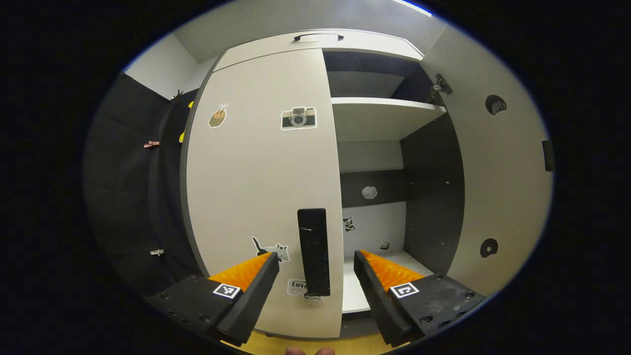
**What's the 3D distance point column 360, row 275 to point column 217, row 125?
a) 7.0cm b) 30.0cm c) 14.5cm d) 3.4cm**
b) 30.0cm

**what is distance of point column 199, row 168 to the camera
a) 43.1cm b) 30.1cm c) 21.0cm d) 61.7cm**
c) 21.0cm

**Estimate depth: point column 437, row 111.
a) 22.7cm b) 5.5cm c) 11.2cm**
a) 22.7cm

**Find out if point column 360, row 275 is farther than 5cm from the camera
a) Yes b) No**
a) Yes

